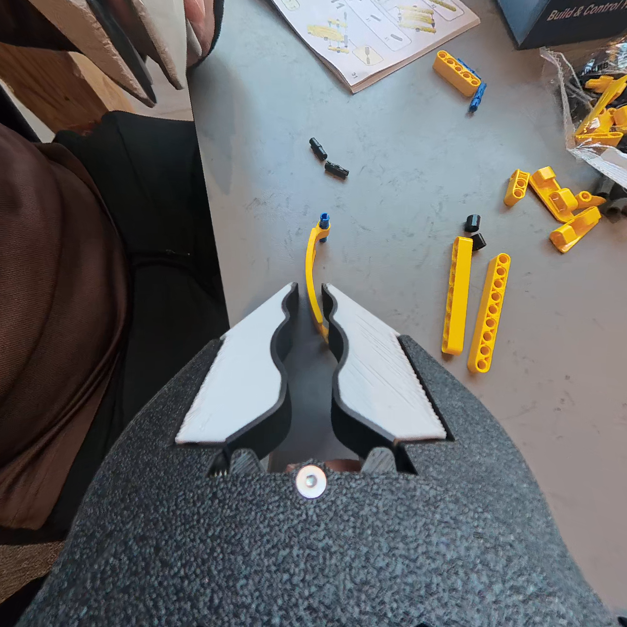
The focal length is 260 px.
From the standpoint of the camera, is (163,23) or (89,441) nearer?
(163,23)

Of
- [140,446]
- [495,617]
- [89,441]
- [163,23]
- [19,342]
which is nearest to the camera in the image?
[495,617]

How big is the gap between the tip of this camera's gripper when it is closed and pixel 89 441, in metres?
0.230

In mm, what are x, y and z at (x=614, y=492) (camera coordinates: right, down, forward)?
(151, 90, 132)

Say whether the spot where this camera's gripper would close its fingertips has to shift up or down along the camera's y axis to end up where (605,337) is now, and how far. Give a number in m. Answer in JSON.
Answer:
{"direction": "down", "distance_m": 0.028}

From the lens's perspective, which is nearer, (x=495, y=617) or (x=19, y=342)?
(x=495, y=617)

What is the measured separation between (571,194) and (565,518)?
0.181 m

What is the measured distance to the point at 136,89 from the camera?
9.0 centimetres

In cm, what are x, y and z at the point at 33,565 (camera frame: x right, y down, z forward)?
(-75.0, 67.4, 70.3)

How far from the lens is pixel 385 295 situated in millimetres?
156

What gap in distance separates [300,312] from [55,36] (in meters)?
0.311

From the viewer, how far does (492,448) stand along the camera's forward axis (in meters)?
0.062

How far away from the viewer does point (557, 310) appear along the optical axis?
0.506 ft

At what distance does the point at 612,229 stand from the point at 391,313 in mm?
154

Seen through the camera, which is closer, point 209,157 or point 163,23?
point 163,23

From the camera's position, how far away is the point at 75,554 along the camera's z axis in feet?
0.148

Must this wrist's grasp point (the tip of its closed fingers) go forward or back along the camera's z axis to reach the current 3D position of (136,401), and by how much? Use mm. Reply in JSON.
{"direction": "forward", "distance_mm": 67}

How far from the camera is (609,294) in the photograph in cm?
15.6

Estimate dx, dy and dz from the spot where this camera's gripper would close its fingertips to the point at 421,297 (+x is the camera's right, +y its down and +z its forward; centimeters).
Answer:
(6.5, 0.5, 0.3)

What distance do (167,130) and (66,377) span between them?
0.293m

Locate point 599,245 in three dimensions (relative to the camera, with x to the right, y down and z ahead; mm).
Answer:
(178, -42, 164)

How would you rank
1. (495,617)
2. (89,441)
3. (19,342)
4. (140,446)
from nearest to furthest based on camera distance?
1. (495,617)
2. (140,446)
3. (19,342)
4. (89,441)

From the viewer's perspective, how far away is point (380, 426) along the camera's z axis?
0.066 metres

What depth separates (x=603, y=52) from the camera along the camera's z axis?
17.6cm

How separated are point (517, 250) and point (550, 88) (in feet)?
0.444

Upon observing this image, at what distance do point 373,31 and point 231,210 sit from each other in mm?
184

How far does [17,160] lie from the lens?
0.194m
